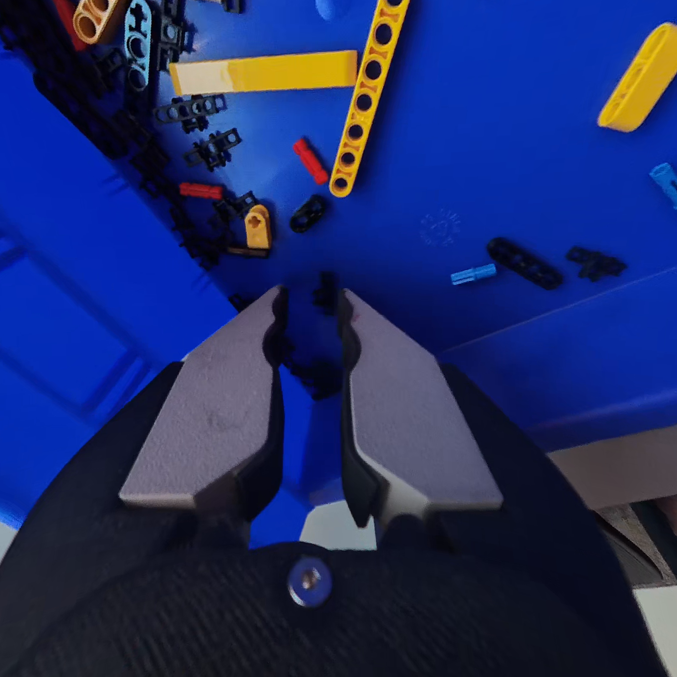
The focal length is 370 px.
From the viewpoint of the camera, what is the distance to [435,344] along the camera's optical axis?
16.8 centimetres

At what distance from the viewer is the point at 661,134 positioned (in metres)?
0.113

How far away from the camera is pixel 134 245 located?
0.122 metres

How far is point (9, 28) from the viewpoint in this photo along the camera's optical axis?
100 millimetres

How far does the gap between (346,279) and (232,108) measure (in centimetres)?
7.2

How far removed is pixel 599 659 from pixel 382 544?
0.028 meters

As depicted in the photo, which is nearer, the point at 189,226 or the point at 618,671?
the point at 618,671

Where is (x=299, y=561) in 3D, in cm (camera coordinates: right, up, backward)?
(-0.6, -3.1, -5.3)

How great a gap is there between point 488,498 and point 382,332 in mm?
51

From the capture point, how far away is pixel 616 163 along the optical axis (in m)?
0.118

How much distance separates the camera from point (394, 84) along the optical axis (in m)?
0.108

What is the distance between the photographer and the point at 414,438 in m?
0.077

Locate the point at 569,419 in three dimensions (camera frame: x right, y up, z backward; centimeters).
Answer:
(7.4, -2.6, -12.5)

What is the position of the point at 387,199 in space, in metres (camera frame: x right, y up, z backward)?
(0.017, 0.050, -0.129)

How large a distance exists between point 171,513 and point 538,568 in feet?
0.191

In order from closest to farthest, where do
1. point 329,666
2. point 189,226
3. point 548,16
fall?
point 329,666 → point 548,16 → point 189,226

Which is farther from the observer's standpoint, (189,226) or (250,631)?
(189,226)

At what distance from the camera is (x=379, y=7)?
92mm

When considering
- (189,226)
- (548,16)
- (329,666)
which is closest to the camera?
(329,666)

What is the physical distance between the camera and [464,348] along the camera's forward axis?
16.5 centimetres

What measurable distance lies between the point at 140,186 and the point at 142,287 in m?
0.040

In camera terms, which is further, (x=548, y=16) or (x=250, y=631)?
(x=548, y=16)

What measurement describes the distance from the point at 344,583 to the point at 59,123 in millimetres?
150
